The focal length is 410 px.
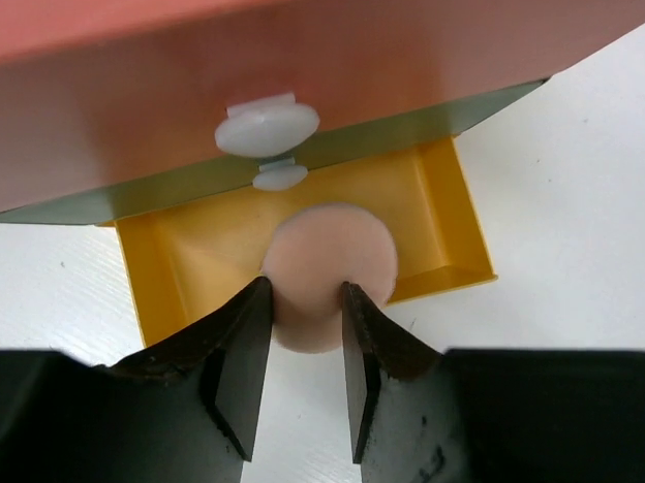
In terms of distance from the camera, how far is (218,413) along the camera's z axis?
7.0 centimetres

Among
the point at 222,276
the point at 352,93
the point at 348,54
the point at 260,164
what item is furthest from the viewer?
the point at 222,276

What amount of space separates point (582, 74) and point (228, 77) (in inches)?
11.73

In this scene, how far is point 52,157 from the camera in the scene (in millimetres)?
88

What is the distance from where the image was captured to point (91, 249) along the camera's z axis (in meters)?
0.262

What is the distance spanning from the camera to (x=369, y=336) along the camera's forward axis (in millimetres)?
91

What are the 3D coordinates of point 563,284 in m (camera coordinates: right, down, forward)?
(0.166, 0.030, 0.277)

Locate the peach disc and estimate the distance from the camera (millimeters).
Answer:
[327,263], 151 millimeters

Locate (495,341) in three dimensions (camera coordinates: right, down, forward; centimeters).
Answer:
(11.8, 6.8, 27.4)

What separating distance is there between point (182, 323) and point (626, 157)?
1.056ft

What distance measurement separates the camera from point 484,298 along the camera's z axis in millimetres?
274

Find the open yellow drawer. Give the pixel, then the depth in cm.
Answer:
(447,210), 25.2 cm

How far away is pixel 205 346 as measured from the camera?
0.276 ft

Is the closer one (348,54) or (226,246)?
(348,54)

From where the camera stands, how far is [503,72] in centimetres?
10.9

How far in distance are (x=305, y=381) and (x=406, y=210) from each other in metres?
0.132

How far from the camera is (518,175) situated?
0.276 metres

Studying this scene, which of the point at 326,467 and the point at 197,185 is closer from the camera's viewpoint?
the point at 197,185

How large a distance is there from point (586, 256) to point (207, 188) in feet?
0.842
